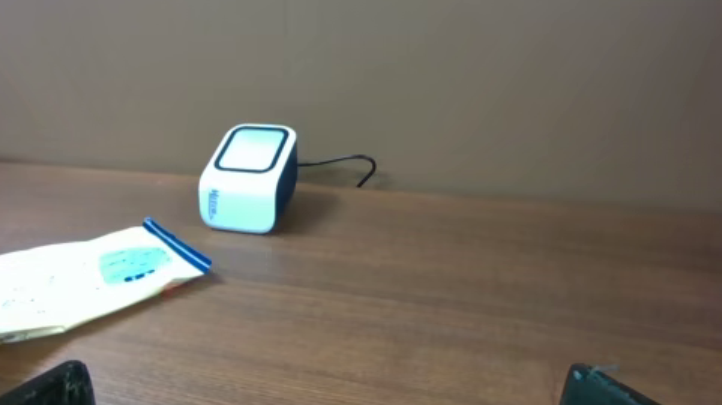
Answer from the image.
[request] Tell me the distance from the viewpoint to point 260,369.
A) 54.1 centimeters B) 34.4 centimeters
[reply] B
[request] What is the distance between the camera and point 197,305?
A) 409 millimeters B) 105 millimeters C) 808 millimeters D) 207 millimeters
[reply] A
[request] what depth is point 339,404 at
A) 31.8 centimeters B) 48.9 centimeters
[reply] A
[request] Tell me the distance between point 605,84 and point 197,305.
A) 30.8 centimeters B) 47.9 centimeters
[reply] B
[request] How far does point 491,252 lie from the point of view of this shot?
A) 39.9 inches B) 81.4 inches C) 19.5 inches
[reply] C
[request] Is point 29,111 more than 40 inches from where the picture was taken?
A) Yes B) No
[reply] B
